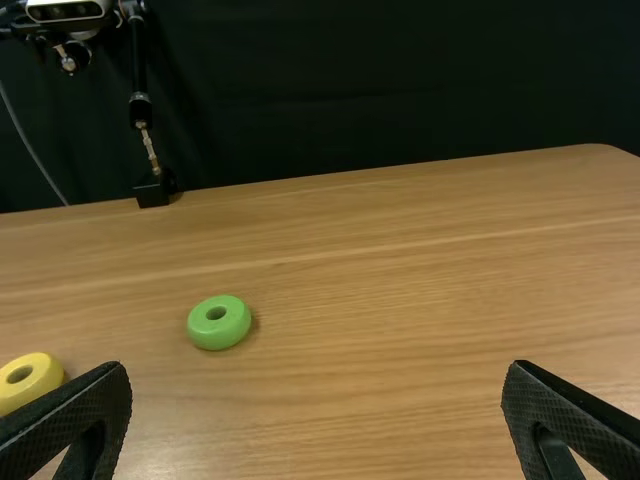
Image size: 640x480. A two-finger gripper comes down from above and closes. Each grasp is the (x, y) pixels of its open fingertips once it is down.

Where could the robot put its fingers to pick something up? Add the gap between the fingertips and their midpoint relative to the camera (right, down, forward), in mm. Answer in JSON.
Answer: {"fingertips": [[177, 344], [262, 313]], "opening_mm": 74, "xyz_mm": [-79, 74, 332]}

